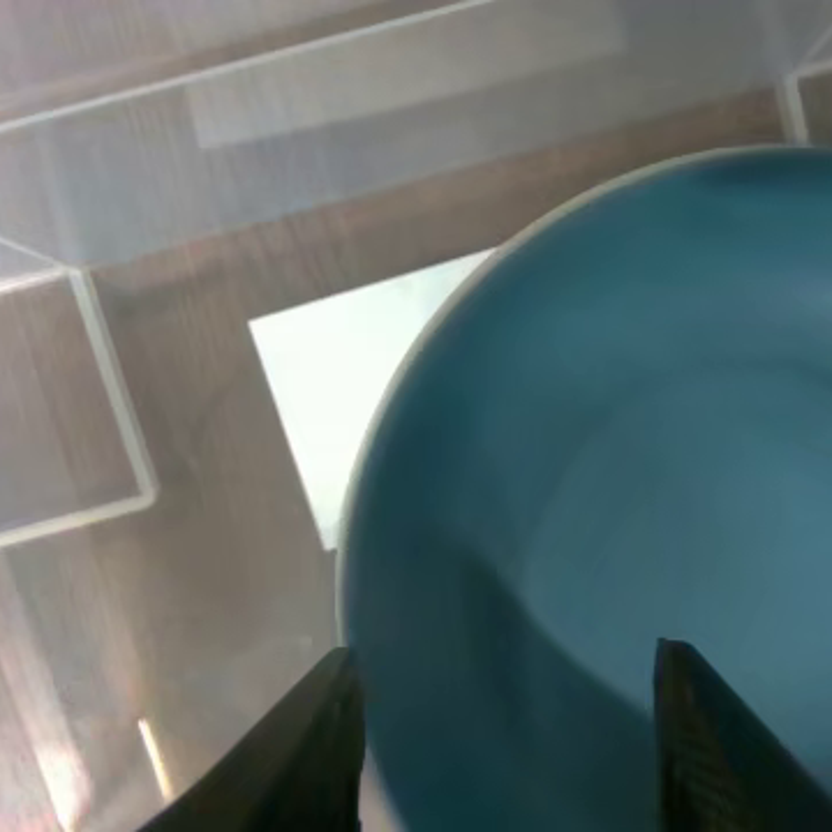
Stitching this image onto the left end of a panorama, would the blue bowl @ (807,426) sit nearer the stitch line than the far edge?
Yes

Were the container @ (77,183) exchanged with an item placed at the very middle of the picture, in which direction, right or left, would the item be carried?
Left

